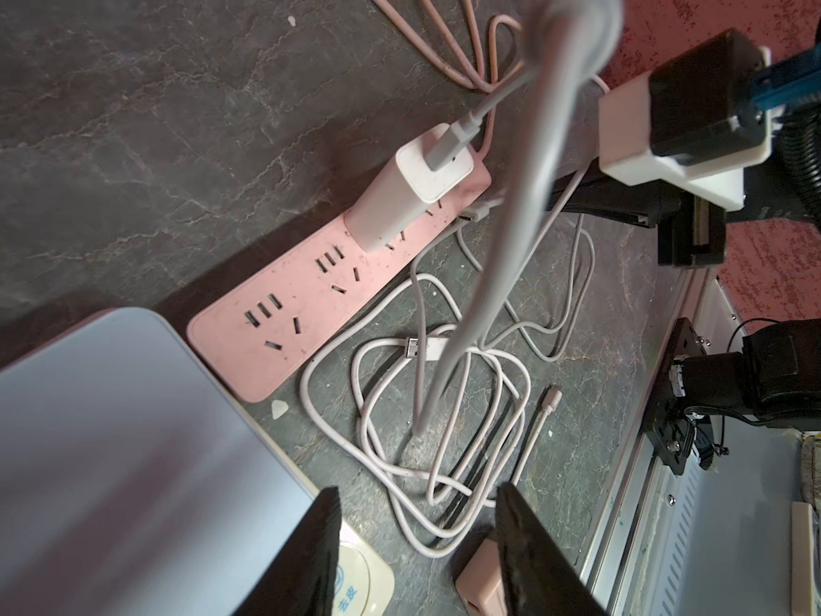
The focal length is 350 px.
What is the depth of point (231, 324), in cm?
15.1
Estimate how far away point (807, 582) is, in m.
0.46
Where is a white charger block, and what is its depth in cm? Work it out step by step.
Pixel: (409, 187)
Edges: (386, 164), (426, 209)
Apparent size = sqrt((426 - 386)**2 + (209 - 164)**2) = 60 px
Physical size ~ 2.5 cm
Distance from the camera = focal length * physical size / apparent size = 350 * 2.5 / 60 = 14.6 cm
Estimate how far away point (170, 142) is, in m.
0.18
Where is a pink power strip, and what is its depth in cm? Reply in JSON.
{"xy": [269, 324], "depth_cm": 15.9}
